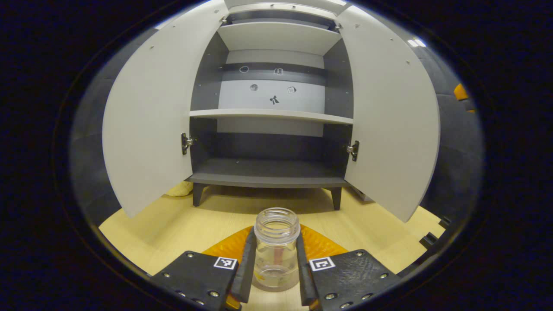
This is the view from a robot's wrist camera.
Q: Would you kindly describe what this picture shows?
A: A robot gripper is holding a clear jar over a light wooden surface, in front of a grey and white cabinet with its doors open.
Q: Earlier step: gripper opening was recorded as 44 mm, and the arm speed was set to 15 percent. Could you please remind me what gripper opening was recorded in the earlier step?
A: The gripper opening was recorded as 44 mm.
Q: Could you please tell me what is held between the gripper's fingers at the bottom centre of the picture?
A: It is a clear, open-topped jar.
Q: Which of point (252,181) and point (291,150) is at the greater distance from the camera? Answer in a sentence.
A: Checking point (252,181) against point (291,150), the farther from the camera turns out to be point (291,150).
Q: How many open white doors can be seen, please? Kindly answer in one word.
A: Two
